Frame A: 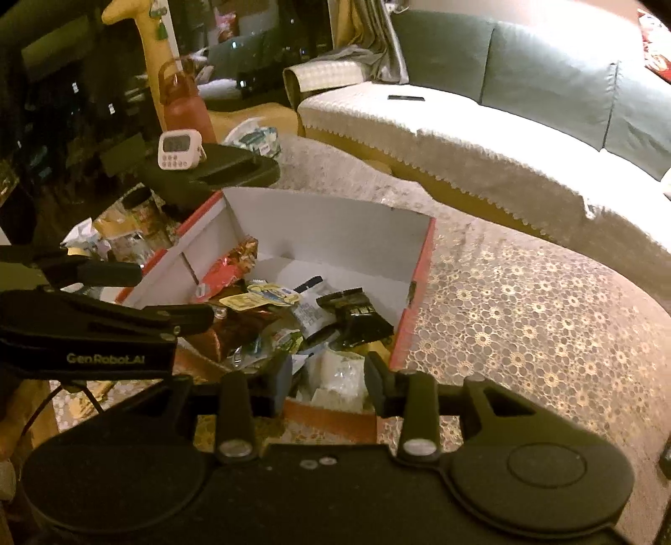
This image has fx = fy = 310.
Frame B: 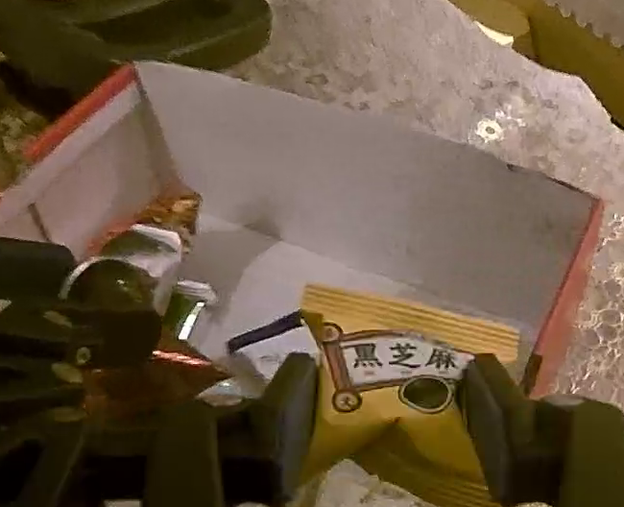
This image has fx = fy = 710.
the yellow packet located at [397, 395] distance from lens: 14 centimetres
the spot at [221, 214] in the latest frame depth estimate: 46 centimetres
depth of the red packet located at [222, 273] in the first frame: 34 centimetres
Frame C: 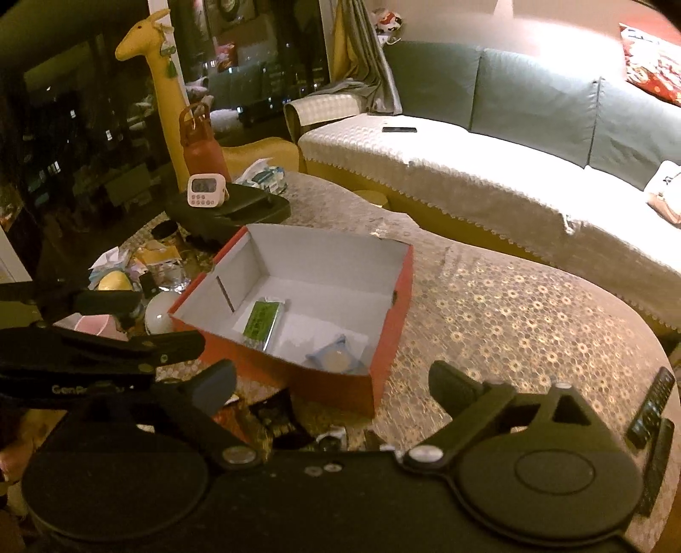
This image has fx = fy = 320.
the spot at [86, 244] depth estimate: 203 centimetres
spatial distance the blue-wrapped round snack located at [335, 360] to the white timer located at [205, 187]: 39 centimetres
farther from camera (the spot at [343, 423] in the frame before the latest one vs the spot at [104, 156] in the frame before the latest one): The spot at [104, 156] in the frame before the latest one
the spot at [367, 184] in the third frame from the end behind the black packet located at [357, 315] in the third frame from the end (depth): 26 centimetres
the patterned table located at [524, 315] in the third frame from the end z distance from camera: 33 centimetres
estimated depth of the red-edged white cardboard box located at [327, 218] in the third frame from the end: 36 centimetres
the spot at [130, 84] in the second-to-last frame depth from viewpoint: 41 centimetres
